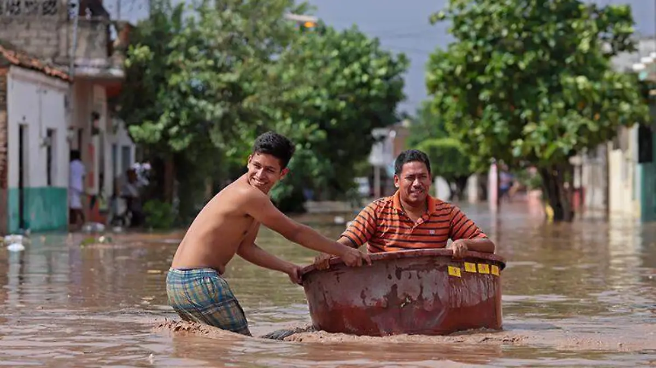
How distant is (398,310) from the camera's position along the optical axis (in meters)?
10.2

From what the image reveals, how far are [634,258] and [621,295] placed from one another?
705cm

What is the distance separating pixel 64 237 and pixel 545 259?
1036 centimetres

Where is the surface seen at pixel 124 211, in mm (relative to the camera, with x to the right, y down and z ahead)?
(-4693, 644, 35625)

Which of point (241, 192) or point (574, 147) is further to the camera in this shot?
point (574, 147)

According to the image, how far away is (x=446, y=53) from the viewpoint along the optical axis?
127 feet

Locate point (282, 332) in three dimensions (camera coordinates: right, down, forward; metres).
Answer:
(-0.32, 1.04, 10.75)

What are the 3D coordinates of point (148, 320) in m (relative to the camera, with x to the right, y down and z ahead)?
(-1.40, 1.07, 12.06)

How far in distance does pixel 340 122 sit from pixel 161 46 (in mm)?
18950

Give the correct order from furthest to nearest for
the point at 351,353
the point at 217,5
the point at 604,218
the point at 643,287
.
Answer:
1. the point at 604,218
2. the point at 217,5
3. the point at 643,287
4. the point at 351,353

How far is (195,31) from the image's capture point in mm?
34500

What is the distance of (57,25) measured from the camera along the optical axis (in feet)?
111

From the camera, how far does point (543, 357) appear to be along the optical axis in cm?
955

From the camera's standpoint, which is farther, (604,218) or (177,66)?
(604,218)

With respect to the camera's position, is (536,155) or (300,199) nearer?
(536,155)

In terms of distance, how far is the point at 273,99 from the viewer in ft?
116

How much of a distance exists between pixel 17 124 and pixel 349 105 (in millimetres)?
24620

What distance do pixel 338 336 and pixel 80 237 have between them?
18.9m

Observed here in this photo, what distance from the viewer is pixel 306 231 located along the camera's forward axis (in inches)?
389

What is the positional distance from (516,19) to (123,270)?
21120 millimetres

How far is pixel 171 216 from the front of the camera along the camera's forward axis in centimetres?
3384

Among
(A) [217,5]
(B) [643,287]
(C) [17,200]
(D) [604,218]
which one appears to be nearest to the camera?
(B) [643,287]

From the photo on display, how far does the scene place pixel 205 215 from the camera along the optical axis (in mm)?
10047
